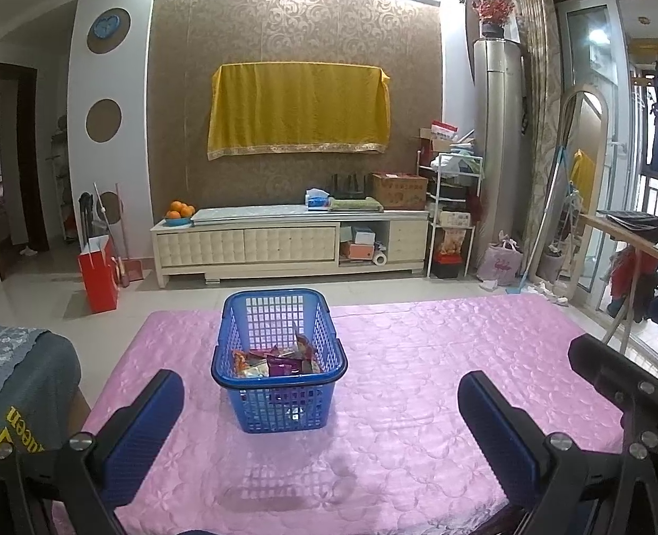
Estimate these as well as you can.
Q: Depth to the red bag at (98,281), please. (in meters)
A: 1.48 m
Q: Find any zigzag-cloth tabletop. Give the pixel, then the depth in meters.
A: not found
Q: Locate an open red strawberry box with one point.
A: can't see any open red strawberry box
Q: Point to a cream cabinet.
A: (283,246)
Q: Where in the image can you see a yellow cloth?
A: (299,111)
